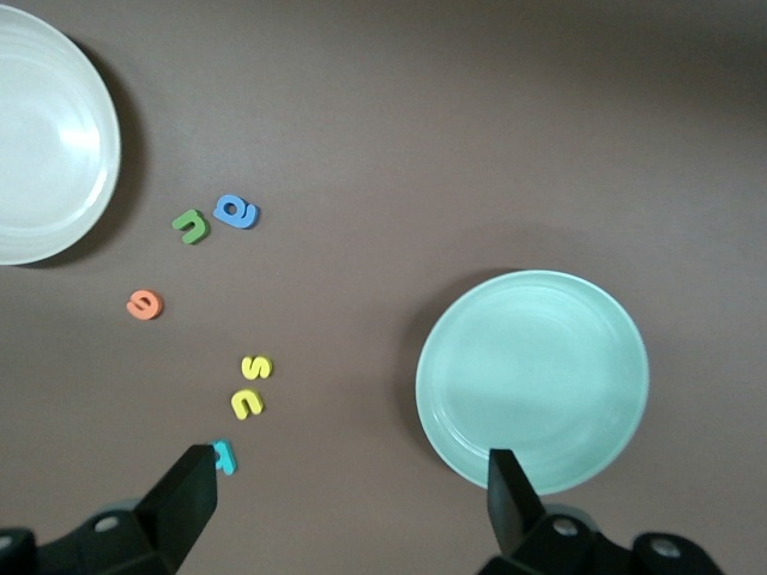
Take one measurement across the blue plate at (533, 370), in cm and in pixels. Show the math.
Real size ≈ 19.8 cm
Edges: (418, 364), (646, 397)
Apparent size = √((646 − 418)² + (397 − 364)²) = 230 px
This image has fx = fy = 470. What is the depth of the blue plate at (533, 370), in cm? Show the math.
Distance from the camera = focal length × real size ÷ apparent size = 470 × 19.8 ÷ 230 = 40.5 cm
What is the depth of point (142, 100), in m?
0.386
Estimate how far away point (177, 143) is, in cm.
39.1
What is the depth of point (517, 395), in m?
0.413
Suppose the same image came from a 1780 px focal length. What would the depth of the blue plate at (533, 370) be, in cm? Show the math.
Distance from the camera = focal length × real size ÷ apparent size = 1780 × 19.8 ÷ 230 = 153.2 cm
